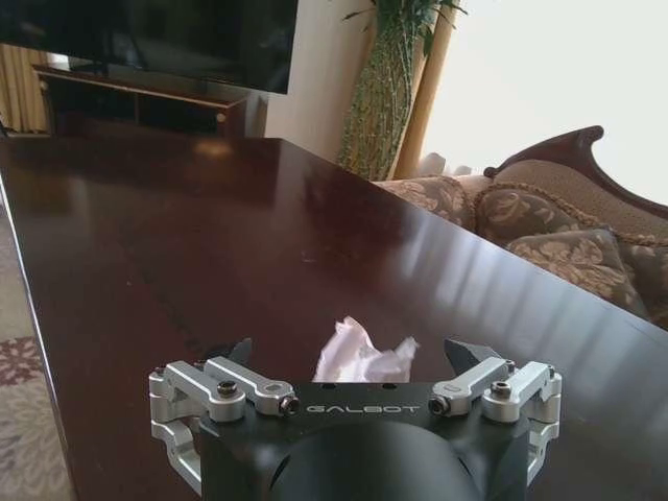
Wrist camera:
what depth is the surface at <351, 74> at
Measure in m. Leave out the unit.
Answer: 2.78
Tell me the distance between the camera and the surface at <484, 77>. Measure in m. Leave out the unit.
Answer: 2.30
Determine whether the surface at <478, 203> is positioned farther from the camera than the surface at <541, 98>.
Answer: no
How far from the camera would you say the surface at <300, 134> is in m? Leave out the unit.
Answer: 2.77
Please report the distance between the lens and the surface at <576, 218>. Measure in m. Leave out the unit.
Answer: 1.33
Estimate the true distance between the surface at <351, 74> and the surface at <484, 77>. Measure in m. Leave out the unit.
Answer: 0.90
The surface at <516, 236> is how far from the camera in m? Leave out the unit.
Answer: 1.39
